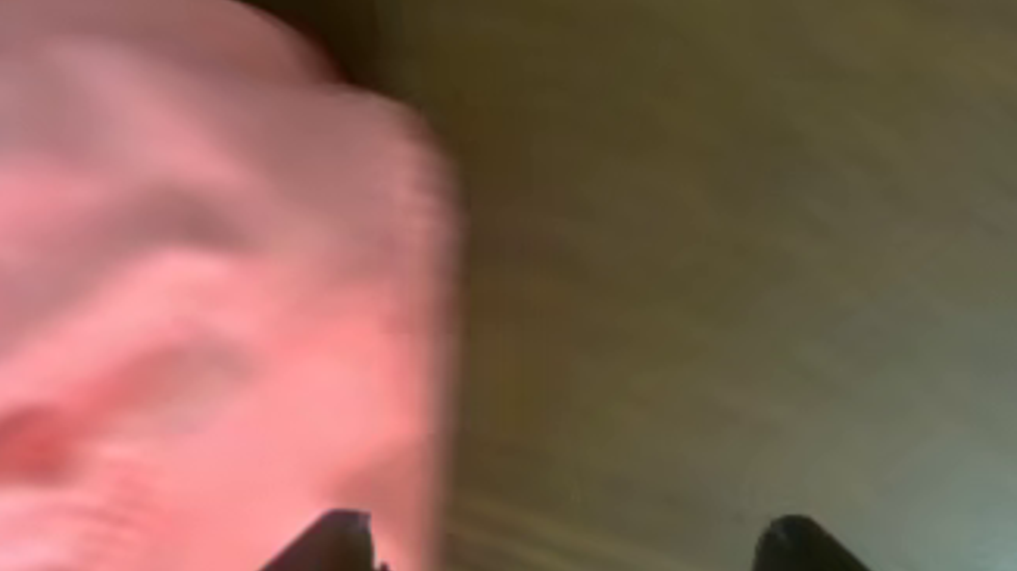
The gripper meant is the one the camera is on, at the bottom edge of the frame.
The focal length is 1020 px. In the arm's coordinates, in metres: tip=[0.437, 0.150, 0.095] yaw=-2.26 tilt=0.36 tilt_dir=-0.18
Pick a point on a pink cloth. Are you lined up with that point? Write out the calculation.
Pink cloth: at (14, 238)
Spot straight below the gripper: (660, 315)
Gap right in the picture ≈ -0.103 m
Gap up in the picture ≈ 0.018 m
Picture right, in the arm's axes = (cos(yaw), sin(yaw)) = (cos(-2.26), sin(-2.26)) = (-0.636, -0.772)
Picture up, in the arm's axes = (-sin(yaw), cos(yaw)) = (0.772, -0.636)
Move = gap right · picture right + gap up · picture up = -0.103 · (-0.636, -0.772) + 0.018 · (0.772, -0.636) = (0.079, 0.068) m
New position = tip + move = (0.437, 0.150) + (0.079, 0.068) = (0.516, 0.218) m
Distance to move = √(0.079² + 0.068²) = 0.104 m
Lined up (within 0.02 m)? 0.104 ≥ 0.02, so no
